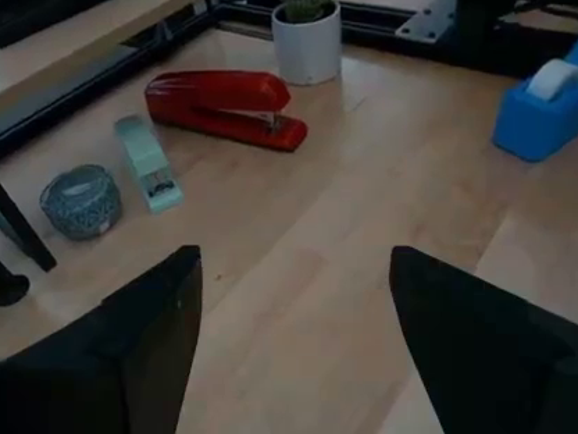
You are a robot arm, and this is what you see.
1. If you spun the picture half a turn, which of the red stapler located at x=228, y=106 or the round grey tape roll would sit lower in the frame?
the red stapler
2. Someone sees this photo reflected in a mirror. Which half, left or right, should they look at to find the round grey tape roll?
right
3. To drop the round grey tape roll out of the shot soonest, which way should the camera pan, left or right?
right
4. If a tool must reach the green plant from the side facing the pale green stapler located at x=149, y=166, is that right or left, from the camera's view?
left
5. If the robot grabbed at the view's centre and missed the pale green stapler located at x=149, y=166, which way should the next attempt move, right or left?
left
